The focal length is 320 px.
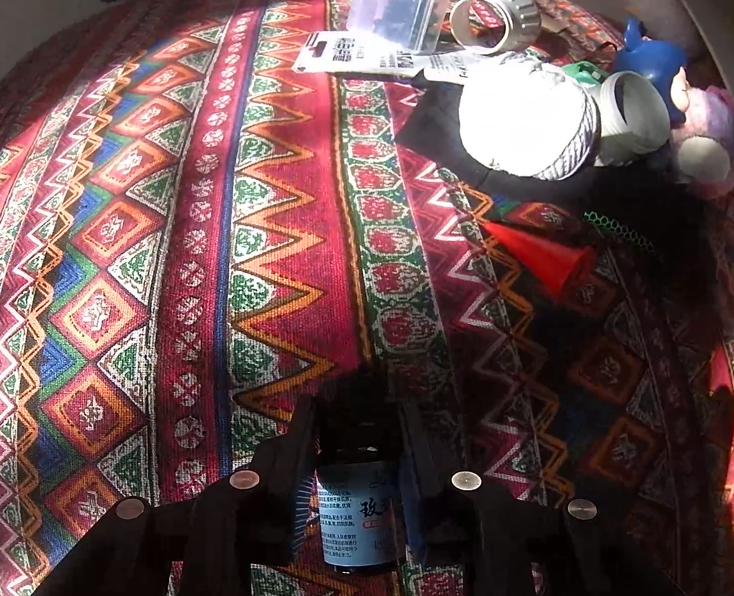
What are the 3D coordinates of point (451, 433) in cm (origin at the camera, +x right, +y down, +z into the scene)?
(3.1, 4.9, 10.8)

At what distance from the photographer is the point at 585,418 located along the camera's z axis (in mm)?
113

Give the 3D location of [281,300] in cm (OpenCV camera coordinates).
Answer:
(-3.3, 0.1, 12.4)

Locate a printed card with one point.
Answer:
(356,56)

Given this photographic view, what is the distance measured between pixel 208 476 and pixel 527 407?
0.124 m

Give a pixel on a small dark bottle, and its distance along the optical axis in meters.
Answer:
(359,514), 0.080 meters

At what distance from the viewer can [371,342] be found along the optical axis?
0.120 meters

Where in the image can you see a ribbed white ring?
[498, 18]

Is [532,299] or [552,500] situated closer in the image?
[552,500]

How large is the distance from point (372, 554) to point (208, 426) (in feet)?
0.233

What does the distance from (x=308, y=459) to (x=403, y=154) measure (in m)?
0.151

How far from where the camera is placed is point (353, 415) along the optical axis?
0.312 ft

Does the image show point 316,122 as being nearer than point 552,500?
No

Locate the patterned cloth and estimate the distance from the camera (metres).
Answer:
[269,246], 0.133 metres

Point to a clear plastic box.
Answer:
(395, 10)

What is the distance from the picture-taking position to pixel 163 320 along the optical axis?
0.115m

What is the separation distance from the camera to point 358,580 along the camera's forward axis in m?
0.083

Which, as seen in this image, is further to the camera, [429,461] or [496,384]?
[496,384]

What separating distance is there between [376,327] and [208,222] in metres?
0.091

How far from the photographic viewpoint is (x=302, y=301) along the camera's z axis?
0.124 m

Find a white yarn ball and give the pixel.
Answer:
(526,123)

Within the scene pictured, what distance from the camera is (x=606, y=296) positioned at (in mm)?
141

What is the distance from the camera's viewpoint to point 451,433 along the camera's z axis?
10.8 centimetres
